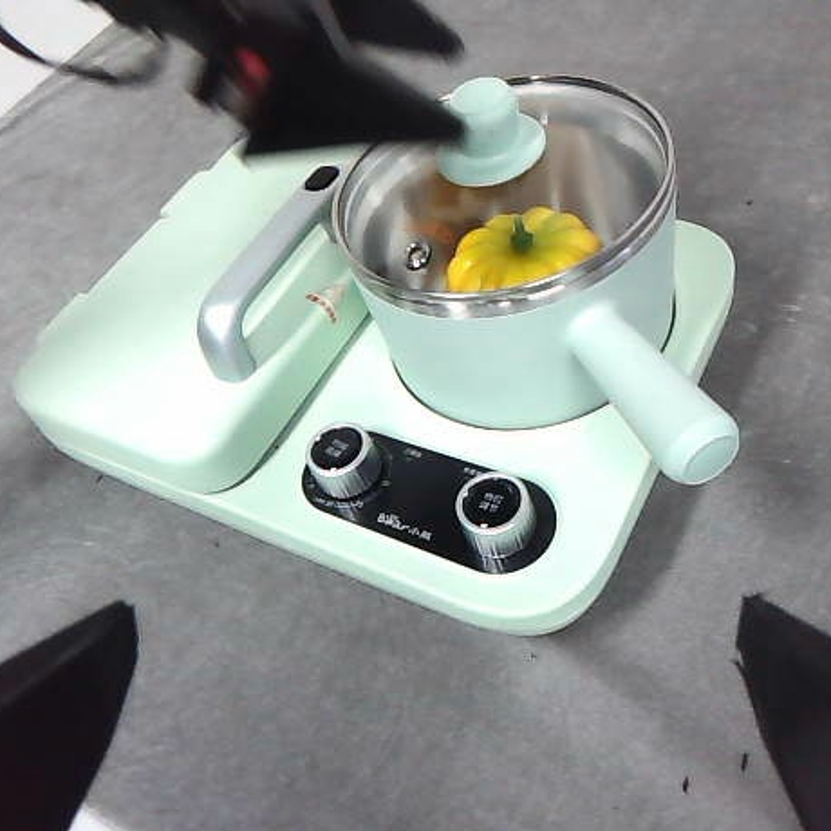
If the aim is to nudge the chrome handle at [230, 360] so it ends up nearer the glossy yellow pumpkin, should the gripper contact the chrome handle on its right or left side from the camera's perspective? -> left
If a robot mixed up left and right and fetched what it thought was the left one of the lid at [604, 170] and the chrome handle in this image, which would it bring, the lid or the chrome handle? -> the lid
